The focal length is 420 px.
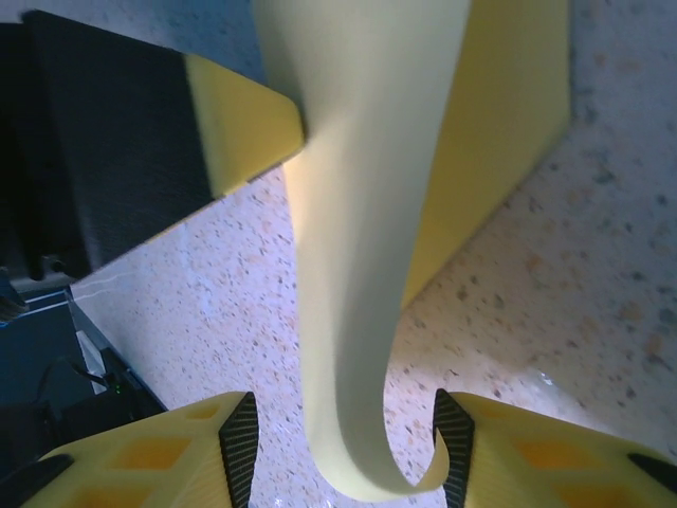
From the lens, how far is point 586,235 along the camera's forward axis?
8.2cm

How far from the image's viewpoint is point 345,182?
0.123 metres

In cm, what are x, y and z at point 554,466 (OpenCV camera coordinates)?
(3.3, 3.1, 6.2)

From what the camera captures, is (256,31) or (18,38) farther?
(256,31)

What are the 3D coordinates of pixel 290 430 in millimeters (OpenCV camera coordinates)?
(-24, 83, 200)

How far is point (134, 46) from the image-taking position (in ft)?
0.310

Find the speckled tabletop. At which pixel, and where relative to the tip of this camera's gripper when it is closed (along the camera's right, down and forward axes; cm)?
[550,307], offset (4.5, -2.4, -0.2)

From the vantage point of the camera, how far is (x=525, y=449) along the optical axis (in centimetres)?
6.7

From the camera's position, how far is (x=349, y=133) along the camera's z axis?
4.60 inches

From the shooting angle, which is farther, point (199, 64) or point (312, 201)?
point (312, 201)

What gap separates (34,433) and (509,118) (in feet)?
1.437

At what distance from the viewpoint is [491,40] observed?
8.2 centimetres

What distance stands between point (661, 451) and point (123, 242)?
0.419 ft

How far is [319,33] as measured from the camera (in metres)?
0.117

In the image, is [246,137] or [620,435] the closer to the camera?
[620,435]

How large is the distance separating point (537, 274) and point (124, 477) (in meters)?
0.086

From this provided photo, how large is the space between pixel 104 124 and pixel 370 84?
0.065 meters

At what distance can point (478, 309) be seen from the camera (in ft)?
0.343
